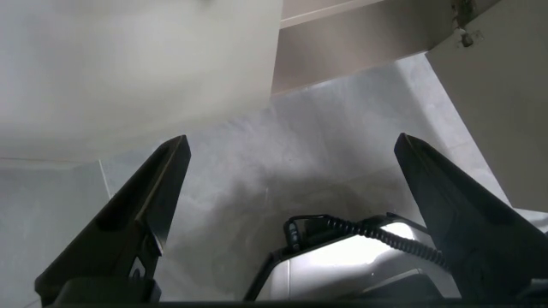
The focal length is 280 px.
Find the distance between the floor at (x=343, y=111) and the camera.
A: 73.2 centimetres B: 267.6 centimetres C: 140.0 centimetres
A: 73.2 centimetres
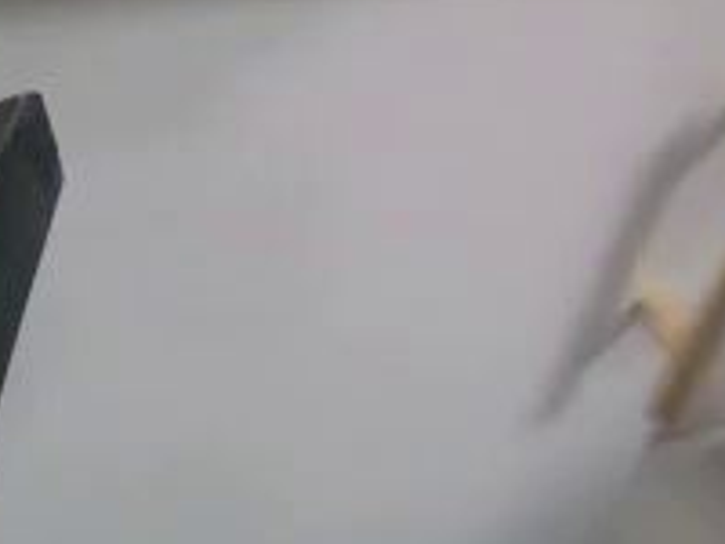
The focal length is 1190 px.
Find the distance between the spot at (x=545, y=190) and the camera.
A: 15.7 centimetres B: 33.8 centimetres
B: 33.8 centimetres
